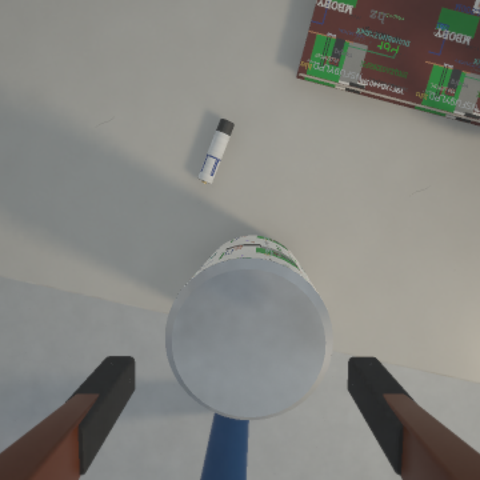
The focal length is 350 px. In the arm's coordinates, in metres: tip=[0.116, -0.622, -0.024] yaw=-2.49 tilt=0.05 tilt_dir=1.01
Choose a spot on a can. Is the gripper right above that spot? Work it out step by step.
Can: at (250, 332)
Spot straight below the gripper: (245, 342)
Gap right in the image ~ 0.002 m
Gap up in the image ~ 0.004 m
Image right, in the arm's axes = (cos(yaw), sin(yaw)) = (cos(-2.49), sin(-2.49)) = (-0.795, -0.606)
Image up, in the arm's axes = (-sin(yaw), cos(yaw)) = (0.606, -0.795)
Move = gap right * image right + gap up * image up = 0.002 * (-0.795, -0.606) + 0.004 * (0.606, -0.795) = (0.001, -0.004) m
Target = tip + move = (0.116, -0.622) + (0.001, -0.004) = (0.117, -0.626) m
Length of the move = sqrt(0.001**2 + (-0.004)**2) = 0.004 m
Lined up (within 0.02 m)? 0.004 < 0.02, so yes
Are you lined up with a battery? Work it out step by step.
Battery: at (216, 151)
Spot straight below the gripper: (245, 342)
Gap right in the image ~ -0.025 m
Gap up in the image ~ 0.093 m
Image right, in the arm's axes = (cos(yaw), sin(yaw)) = (cos(-2.49), sin(-2.49)) = (-0.795, -0.606)
Image up, in the arm's axes = (-sin(yaw), cos(yaw)) = (0.606, -0.795)
Move = gap right * image right + gap up * image up = -0.025 * (-0.795, -0.606) + 0.093 * (0.606, -0.795) = (0.076, -0.059) m
Target = tip + move = (0.116, -0.622) + (0.076, -0.059) = (0.192, -0.681) m
Length of the move = sqrt(0.076**2 + (-0.059)**2) = 0.096 m
Lined up (within 0.02 m)? 0.096 >= 0.02, so no
